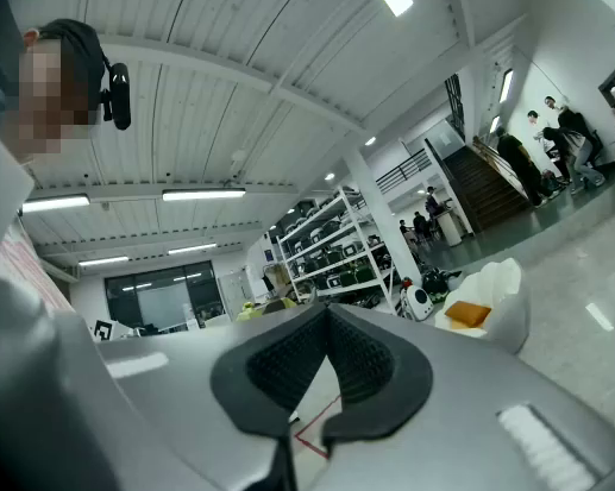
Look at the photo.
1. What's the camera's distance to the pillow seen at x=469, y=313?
roughly 0.95 meters
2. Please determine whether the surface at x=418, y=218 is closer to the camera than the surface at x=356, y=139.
no
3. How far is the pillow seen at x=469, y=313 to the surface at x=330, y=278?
roughly 2.15 meters
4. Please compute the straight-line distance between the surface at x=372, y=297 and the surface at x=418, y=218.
roughly 4.46 meters
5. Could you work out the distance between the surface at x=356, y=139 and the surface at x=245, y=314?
roughly 3.35 meters
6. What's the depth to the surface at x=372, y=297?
roughly 2.54 meters
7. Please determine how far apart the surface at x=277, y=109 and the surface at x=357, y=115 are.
roughly 1.19 meters
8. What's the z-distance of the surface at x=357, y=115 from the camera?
roughly 2.07 meters
